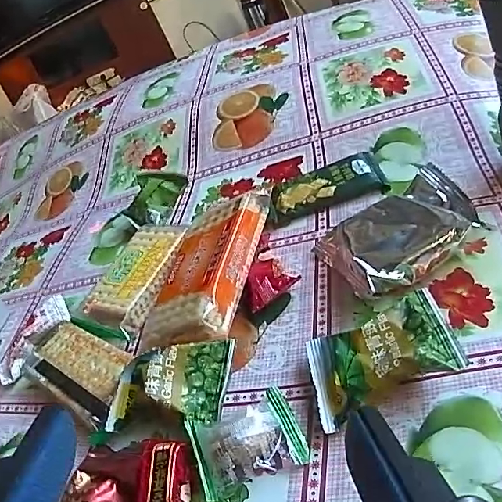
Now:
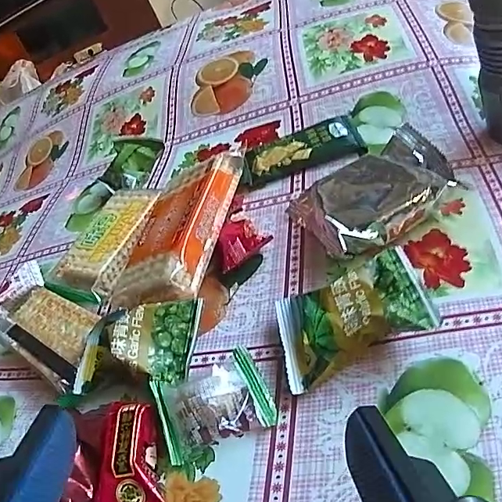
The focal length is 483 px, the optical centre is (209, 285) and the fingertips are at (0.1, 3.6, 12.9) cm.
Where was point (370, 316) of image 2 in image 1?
[401, 358]
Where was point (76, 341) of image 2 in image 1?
[106, 378]
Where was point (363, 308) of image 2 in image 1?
[393, 350]
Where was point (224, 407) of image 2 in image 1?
[258, 447]
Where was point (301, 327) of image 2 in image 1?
[332, 367]
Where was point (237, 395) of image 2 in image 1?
[271, 434]
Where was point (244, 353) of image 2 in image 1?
[276, 392]
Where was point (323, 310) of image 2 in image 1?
[354, 351]
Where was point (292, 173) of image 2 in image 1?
[316, 210]
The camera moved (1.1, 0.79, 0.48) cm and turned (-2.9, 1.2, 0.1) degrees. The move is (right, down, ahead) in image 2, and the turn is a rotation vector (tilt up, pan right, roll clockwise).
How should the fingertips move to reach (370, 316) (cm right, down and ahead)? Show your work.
Same point in image 1: (401, 358)
Lens distortion: too large to triangulate
Depth by eye ≈ 18.5 cm
Right of the camera ≈ 6.4 cm
Down from the camera ≈ 1.3 cm
From the fingertips = (right, down, depth) - fingertips = (6.4, 1.3, 18.5) - (0.1, 3.6, 12.9) = (6.3, -2.3, 5.6) cm
Between the fingers? no
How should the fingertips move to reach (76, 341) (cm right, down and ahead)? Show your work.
Same point in image 1: (106, 378)
Lens distortion: too large to triangulate
Depth by eye ≈ 25.7 cm
Right of the camera ≈ -7.3 cm
Down from the camera ≈ 3.1 cm
From the fingertips = (right, down, depth) - fingertips = (-7.3, 3.1, 25.7) - (0.1, 3.6, 12.9) = (-7.4, -0.5, 12.8) cm
Between the fingers? no
